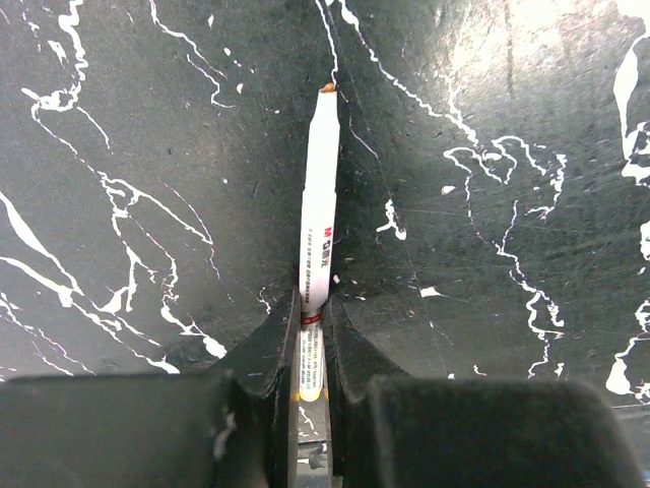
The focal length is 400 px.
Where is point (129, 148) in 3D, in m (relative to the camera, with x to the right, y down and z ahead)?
(-0.057, -0.030, 0.120)

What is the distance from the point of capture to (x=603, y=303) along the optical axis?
0.463 feet

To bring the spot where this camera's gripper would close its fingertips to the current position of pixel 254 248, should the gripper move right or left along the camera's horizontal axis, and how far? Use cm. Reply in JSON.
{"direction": "left", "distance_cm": 2.0}

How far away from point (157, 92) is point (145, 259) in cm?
6.5

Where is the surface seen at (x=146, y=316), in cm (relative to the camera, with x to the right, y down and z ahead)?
(-7.3, 3.0, 16.9)

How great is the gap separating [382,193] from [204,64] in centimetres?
6.1

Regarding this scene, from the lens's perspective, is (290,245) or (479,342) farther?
(479,342)

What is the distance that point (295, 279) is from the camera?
147 millimetres

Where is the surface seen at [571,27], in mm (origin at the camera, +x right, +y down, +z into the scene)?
(58, -50, 90)

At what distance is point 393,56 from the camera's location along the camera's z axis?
9.7 centimetres

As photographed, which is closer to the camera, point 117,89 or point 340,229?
point 117,89

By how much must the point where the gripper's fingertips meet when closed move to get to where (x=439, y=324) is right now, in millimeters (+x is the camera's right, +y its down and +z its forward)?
(49, 12, 7)

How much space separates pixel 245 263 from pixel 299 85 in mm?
67

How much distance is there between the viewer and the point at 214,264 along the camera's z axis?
14.7cm

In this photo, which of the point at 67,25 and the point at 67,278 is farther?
the point at 67,278

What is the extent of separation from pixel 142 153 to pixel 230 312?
0.071 m

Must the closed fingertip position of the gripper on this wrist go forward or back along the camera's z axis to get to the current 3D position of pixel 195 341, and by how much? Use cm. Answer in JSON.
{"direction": "forward", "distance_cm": 2.7}

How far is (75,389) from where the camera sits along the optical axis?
33 mm

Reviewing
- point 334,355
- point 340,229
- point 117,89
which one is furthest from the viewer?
point 340,229

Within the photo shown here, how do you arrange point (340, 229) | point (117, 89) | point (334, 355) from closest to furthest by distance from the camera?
point (334, 355) → point (117, 89) → point (340, 229)

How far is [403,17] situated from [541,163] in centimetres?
5.6

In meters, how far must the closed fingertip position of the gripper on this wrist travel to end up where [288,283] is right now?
0.010

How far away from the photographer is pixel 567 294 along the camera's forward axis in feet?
0.460

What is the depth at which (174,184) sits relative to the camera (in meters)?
0.126

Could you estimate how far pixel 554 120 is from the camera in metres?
0.103

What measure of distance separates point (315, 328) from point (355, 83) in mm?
79

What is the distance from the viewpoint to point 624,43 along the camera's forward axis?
0.091 metres
